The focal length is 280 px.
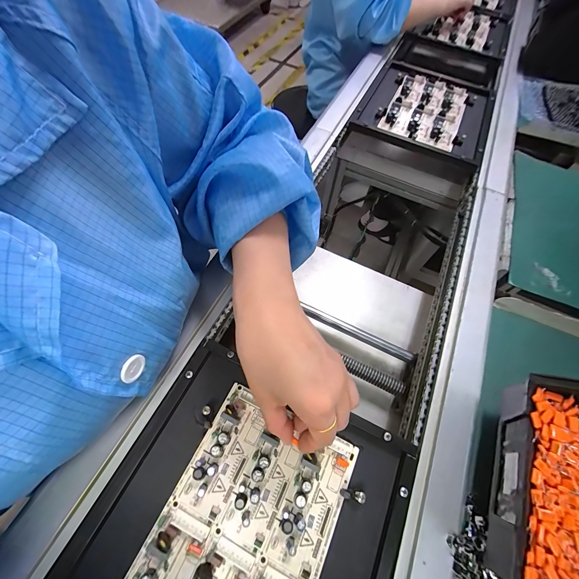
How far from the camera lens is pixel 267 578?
0.712 ft

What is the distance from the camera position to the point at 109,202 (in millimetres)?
184

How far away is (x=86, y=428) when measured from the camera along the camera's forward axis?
0.611 feet

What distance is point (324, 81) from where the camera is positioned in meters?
0.829

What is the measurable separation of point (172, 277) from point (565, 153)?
0.728 meters

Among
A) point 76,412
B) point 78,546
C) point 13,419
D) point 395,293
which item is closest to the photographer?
point 13,419

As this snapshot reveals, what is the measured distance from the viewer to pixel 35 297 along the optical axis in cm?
13.5

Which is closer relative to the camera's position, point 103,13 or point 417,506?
point 103,13

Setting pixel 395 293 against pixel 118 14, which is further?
pixel 395 293

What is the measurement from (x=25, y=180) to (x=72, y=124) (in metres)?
0.040

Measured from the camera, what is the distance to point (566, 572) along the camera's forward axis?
177mm

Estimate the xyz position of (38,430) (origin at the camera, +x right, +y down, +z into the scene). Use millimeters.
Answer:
(-143, 80, 160)

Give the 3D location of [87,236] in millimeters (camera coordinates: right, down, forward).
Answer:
(-123, -32, 171)

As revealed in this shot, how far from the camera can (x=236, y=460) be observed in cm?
25.7

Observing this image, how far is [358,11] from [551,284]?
1.963 ft

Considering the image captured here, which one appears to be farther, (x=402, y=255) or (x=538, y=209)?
(x=402, y=255)

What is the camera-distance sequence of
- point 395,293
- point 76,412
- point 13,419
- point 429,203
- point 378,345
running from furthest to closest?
point 429,203
point 395,293
point 378,345
point 76,412
point 13,419

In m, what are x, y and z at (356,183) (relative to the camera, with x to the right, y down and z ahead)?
(0.174, -0.274, 0.724)

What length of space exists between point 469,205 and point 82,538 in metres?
0.589

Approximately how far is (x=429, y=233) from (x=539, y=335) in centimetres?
51.3

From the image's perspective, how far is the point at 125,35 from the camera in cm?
16.6

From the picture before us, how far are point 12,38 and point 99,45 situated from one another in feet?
0.145

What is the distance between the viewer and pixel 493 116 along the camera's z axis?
0.503 meters
